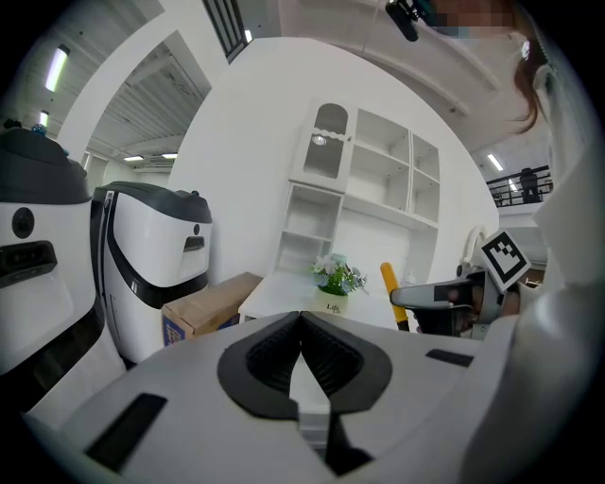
Determine whether the point near (x=388, y=285) is located at a distance greater than 20 inches from the camera.
=> Nope.
Tell me how much more distant point (x=294, y=244) is than point (x=333, y=291).
=> Approximately 20.8 inches.
How far apart, point to point, are point (x=278, y=292) and the point near (x=388, y=285)?
=> Approximately 16.8 inches.
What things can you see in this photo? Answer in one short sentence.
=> There is a white shelving unit with a desk, a pot of flowers, a cardboard box, two white and black machines, an orange-yellow object and a black and white square marker.
closer to camera: point (x=252, y=343) or point (x=194, y=242)?
=> Point (x=252, y=343).
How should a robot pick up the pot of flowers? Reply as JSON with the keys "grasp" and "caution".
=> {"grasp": "Close gently around the sides of the pot and keep it upright", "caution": "Avoid squeezing or pulling the flowers and leaves"}
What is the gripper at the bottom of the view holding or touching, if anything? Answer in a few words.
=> Nothing that can be seen.
